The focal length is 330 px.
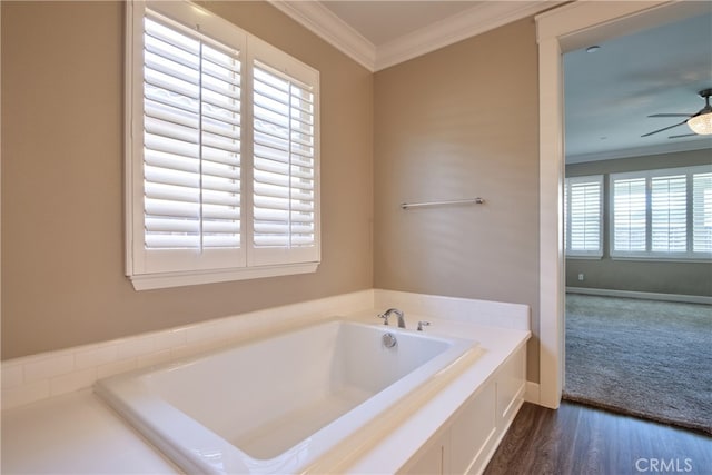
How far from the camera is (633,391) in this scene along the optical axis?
89.7 inches

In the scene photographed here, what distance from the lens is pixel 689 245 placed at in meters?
5.47

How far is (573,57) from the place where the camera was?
2955 mm

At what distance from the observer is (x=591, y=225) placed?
6281 millimetres

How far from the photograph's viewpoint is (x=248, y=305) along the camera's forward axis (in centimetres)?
191

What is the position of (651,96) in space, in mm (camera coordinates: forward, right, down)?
(3760, 3333, -1594)

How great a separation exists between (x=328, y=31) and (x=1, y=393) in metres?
2.57

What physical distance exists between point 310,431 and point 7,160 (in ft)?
5.38

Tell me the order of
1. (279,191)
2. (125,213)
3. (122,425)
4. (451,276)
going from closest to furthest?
(122,425), (125,213), (279,191), (451,276)

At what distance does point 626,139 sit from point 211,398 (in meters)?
6.72

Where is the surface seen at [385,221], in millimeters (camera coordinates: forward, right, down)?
(2854, 252, -133)

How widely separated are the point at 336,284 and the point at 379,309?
20.2 inches

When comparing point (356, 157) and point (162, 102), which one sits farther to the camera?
point (356, 157)

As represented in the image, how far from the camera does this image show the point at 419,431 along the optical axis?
1.04 meters

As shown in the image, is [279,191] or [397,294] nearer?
[279,191]

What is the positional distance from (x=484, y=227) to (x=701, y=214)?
5.54 m

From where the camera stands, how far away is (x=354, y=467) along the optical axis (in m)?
0.88

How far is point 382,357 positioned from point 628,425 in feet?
4.73

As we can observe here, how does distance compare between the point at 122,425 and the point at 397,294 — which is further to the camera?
the point at 397,294

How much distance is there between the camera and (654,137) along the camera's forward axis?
5.19 m

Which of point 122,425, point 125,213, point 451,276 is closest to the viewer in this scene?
point 122,425

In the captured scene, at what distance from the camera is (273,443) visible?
5.09 ft

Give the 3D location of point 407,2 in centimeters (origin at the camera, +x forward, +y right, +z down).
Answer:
(223, 35, -157)
